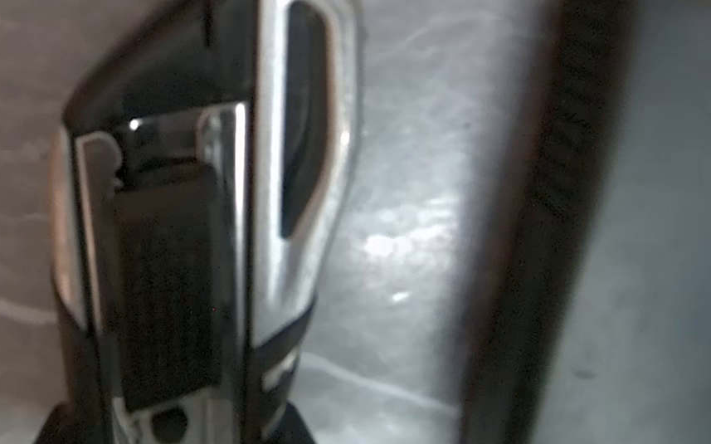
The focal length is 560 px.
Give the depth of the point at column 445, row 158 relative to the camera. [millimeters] Close to 86mm.
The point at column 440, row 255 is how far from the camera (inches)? 4in or so.
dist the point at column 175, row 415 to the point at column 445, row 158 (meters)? I'd say 0.05m.
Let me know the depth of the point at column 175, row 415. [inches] Somewhere near 3in.
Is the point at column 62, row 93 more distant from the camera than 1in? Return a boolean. True
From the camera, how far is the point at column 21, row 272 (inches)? About 3in.
